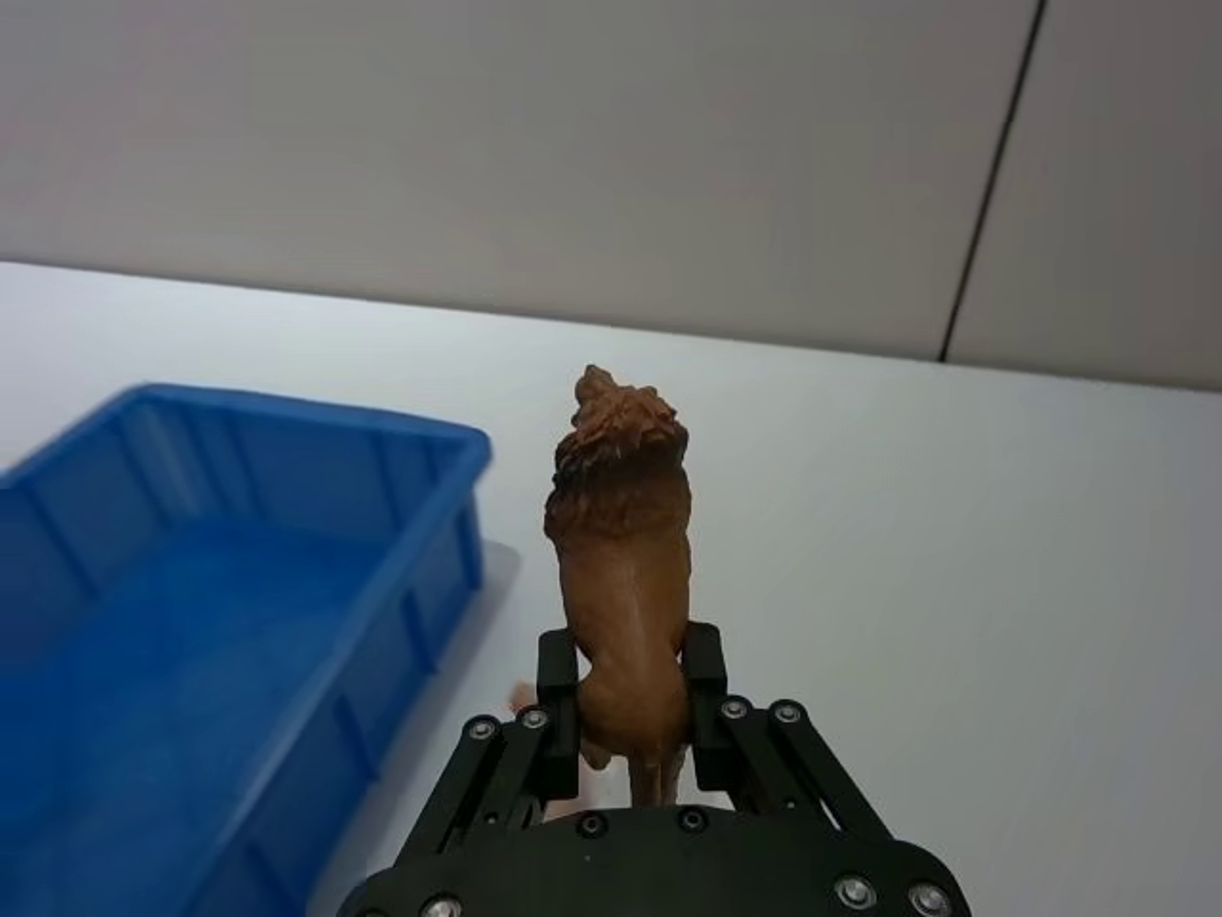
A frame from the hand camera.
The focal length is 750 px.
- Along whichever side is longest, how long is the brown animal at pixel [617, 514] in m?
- About 0.08 meters.
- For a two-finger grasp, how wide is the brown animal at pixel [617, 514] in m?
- About 0.03 meters.
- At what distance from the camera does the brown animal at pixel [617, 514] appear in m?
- About 0.16 meters.
